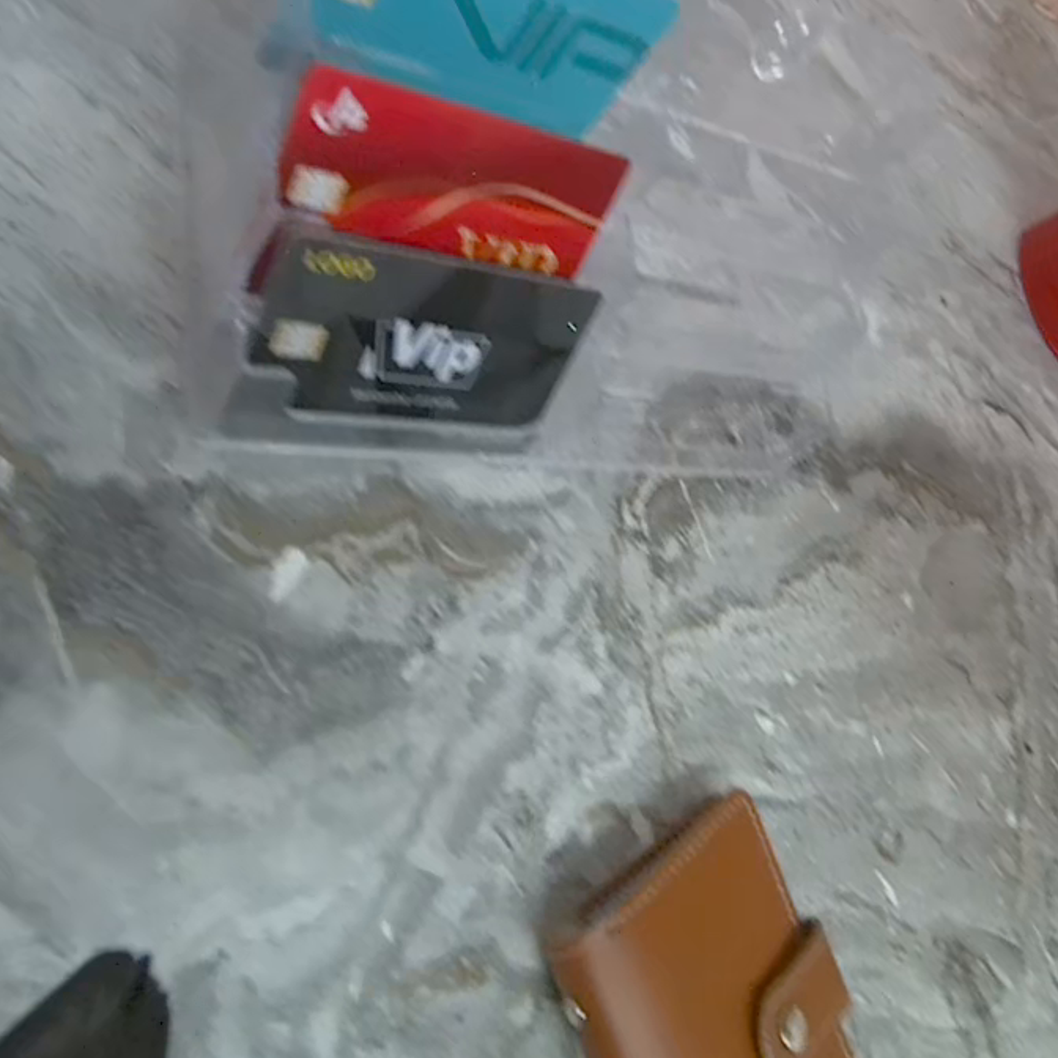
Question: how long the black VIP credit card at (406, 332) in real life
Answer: around 8.1cm

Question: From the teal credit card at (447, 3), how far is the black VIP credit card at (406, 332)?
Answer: around 7.2cm

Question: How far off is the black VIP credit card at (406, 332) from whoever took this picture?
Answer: around 25.8cm

